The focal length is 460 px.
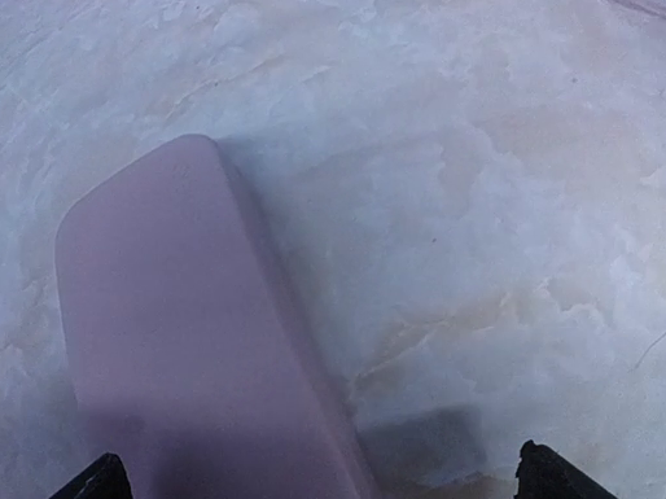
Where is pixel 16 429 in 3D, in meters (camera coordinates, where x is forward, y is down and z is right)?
(0.148, 0.075, -0.131)

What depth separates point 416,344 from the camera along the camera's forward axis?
129mm

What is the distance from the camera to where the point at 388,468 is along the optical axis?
0.117 meters

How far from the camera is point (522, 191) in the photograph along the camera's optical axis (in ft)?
0.456

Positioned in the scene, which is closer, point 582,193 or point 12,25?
point 582,193

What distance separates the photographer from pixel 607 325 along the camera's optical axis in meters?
0.117

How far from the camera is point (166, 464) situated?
100 mm

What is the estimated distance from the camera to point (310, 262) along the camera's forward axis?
5.76 inches

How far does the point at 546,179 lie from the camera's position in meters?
0.138

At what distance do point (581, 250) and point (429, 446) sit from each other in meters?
0.074

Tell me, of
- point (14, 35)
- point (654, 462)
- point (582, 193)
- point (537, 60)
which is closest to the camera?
point (654, 462)

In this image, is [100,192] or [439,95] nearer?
[100,192]

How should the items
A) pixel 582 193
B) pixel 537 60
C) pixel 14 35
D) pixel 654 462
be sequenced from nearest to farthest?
pixel 654 462
pixel 582 193
pixel 537 60
pixel 14 35

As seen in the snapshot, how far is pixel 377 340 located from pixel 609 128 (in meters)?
0.111

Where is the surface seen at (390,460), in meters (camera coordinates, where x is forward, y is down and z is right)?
(0.118, 0.059, 0.016)

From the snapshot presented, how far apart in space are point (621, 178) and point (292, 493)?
138mm

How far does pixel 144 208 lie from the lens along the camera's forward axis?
131mm

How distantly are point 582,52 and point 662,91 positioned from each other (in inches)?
1.43

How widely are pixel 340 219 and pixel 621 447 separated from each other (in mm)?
113

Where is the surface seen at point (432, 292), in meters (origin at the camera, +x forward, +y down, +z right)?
(0.134, 0.013, 0.029)

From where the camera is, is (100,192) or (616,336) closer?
(616,336)

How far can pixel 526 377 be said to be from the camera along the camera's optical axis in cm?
11.8

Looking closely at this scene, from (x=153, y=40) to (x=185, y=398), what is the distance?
0.195m
